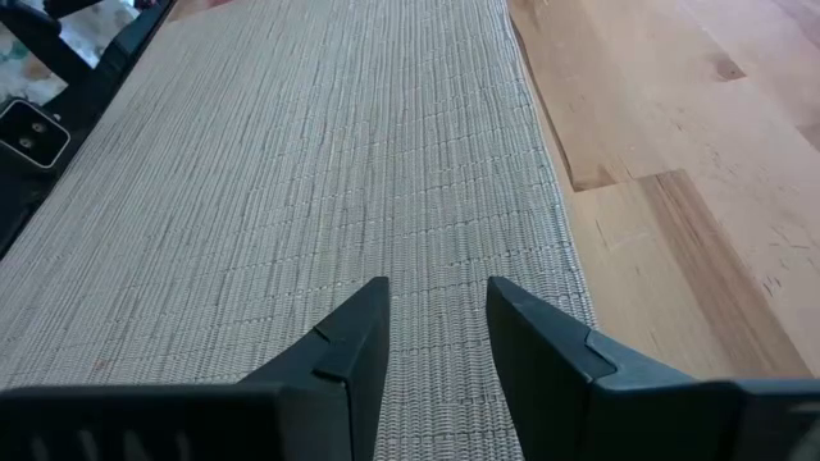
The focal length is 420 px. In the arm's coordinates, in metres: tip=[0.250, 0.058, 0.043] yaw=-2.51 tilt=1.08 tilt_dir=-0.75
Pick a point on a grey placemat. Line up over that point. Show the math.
Grey placemat: at (311, 158)
Spot straight below the gripper: (484, 368)
Gap right in the picture ~ -0.087 m
Gap up in the picture ~ 0.135 m
Picture right, in the arm's axes = (cos(yaw), sin(yaw)) = (cos(-2.51), sin(-2.51)) = (-0.807, -0.590)
Picture up, in the arm's axes = (-sin(yaw), cos(yaw)) = (0.590, -0.807)
Move = gap right * picture right + gap up * picture up = -0.087 * (-0.807, -0.590) + 0.135 * (0.590, -0.807) = (0.150, -0.058) m
Target = tip + move = (0.250, 0.058) + (0.150, -0.058) = (0.400, 0.000) m
Length of the move = sqrt(0.150**2 + (-0.058)**2) = 0.161 m
Lined up already (within 0.02 m)? 0.161 >= 0.02, so no
